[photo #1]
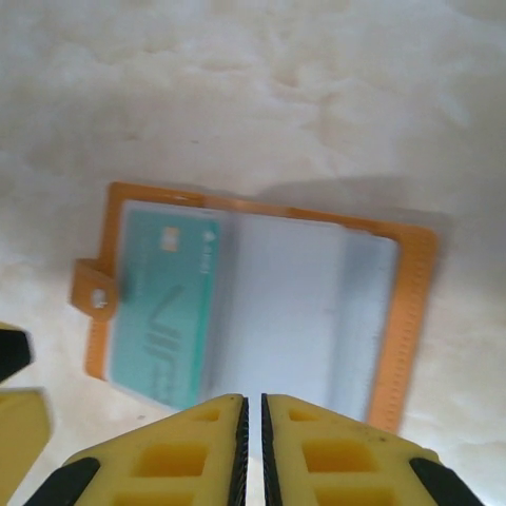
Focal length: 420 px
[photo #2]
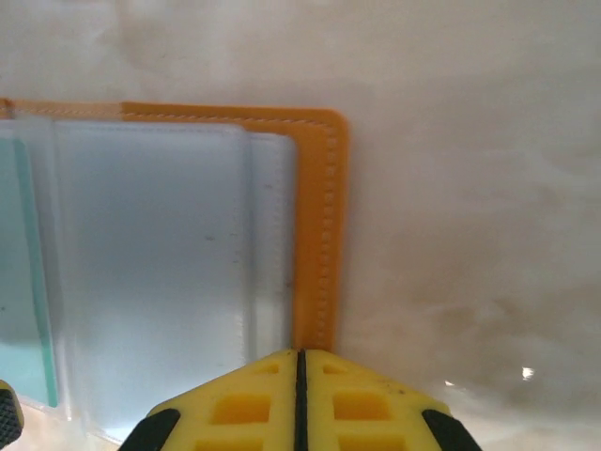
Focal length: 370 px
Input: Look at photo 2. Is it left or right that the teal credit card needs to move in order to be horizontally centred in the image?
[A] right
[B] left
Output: [A] right
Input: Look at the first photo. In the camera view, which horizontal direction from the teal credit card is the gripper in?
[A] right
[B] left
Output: [A] right
